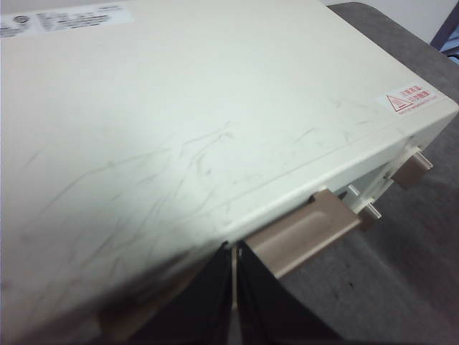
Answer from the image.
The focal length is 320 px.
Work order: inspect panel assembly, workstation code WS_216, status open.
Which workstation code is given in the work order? WS_216
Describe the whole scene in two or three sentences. A large, pale, glossy panel fills much of the view, with a printed label near the top left and a red and white sticker near its right end. Beneath its edge is a brownish-grey bar, with small metallic parts to the right. The surface below is dark grey, and a black object pokes in from the bottom.
Q: lateral offset of the point near (304, 237) from the end effector's fingertips. No need to be exact. 4 centimeters to the right.
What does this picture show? It shows a close view of a pale, glossy panel with a brownish-grey bar under its edge, above a dark surface.
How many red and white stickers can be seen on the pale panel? There is one.
Determine the axial distance between the fingertips and the point near (304, 237). No need to be exact. About 3 centimeters.
